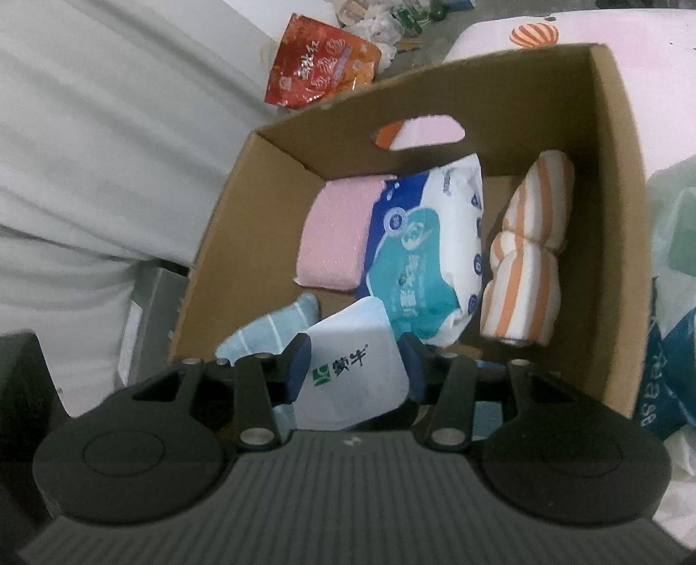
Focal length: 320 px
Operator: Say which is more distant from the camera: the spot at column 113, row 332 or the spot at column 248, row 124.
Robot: The more distant is the spot at column 248, row 124.
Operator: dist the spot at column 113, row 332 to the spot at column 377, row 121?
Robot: Close to 148.1 centimeters.
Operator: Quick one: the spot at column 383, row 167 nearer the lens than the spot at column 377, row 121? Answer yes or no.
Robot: No
